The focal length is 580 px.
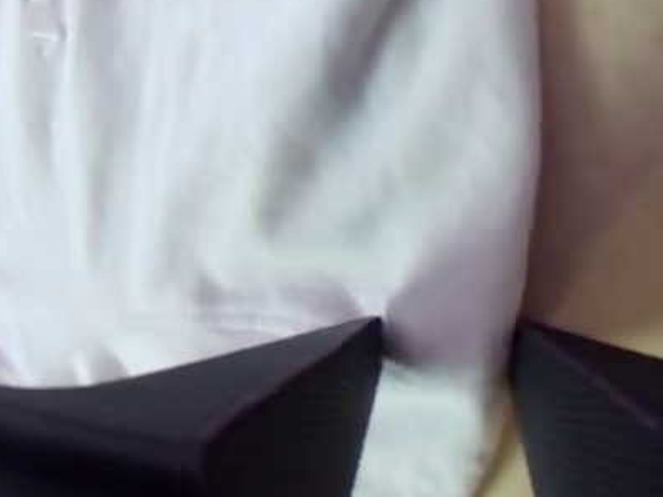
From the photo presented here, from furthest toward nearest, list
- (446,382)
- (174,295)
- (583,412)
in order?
(174,295) → (446,382) → (583,412)

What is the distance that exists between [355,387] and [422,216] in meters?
0.033

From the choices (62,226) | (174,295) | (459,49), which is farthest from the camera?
(62,226)

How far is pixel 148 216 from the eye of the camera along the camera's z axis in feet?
0.473

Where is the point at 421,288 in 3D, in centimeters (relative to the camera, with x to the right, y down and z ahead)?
(1.7, 0.8, 10.9)

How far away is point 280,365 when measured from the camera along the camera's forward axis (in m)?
0.075

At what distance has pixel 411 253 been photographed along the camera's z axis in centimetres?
10.8

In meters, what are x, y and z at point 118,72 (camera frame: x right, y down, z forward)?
(-0.058, -0.044, 0.141)

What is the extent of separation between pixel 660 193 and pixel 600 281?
0.021m

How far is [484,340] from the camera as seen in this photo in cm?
10.7

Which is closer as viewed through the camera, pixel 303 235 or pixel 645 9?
pixel 645 9

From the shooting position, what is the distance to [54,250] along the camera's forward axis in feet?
0.600

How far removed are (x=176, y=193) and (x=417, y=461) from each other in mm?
85

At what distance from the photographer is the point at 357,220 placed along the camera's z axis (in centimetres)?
11.3

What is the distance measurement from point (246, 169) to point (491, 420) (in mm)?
74

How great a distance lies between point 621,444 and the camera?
0.054 metres

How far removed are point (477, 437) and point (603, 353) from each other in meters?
0.051

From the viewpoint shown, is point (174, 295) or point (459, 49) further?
point (174, 295)

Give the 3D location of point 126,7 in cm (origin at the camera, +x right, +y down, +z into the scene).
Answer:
(-5.6, -5.9, 13.3)

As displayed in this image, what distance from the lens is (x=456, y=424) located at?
0.394ft

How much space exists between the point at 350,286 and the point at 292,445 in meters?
0.053

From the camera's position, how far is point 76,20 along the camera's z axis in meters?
0.142
